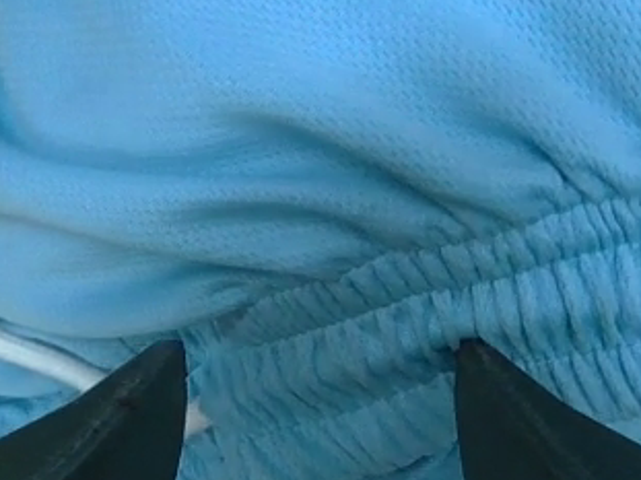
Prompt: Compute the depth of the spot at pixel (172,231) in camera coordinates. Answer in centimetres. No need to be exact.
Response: 14

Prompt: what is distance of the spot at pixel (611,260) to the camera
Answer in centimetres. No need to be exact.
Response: 13

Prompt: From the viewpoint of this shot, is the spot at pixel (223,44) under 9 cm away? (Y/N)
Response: N.

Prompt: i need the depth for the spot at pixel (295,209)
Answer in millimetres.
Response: 136

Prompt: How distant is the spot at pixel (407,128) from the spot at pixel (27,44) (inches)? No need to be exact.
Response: 3

